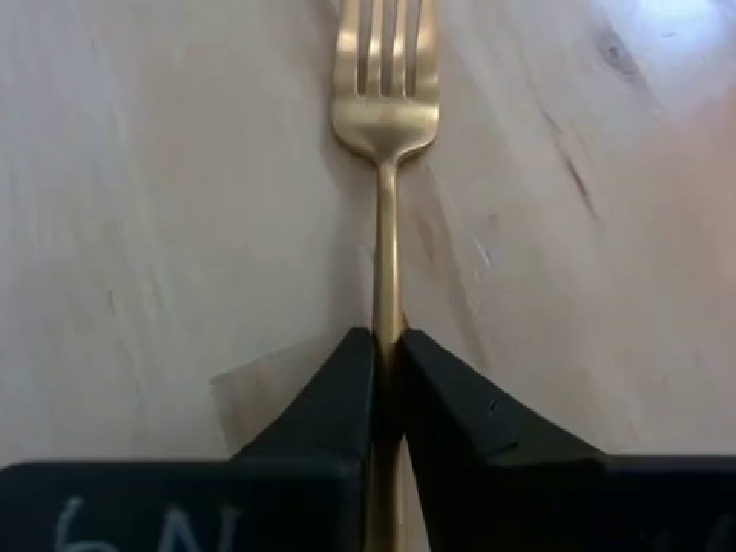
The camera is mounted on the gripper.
Q: From where this photo was taken, how far away is point (322, 431) (m)?
A: 0.063 metres
Q: Give me the range from the camera to point (235, 417). Answer in m.
A: 0.092 metres
Q: Report the depth value at point (456, 331). Answer in m.
A: 0.101 metres
Q: How much distance separates the camera from point (433, 224) (m)?
A: 0.105 metres
Q: Please compare point (427, 29) and point (331, 393) and say which is nearer to the camera.
A: point (331, 393)
Q: For this image, determine the depth of point (626, 267). Answer in m.
A: 0.107 metres
Q: Using depth, how far is point (331, 393) from point (235, 417) (m)?
A: 0.027 metres
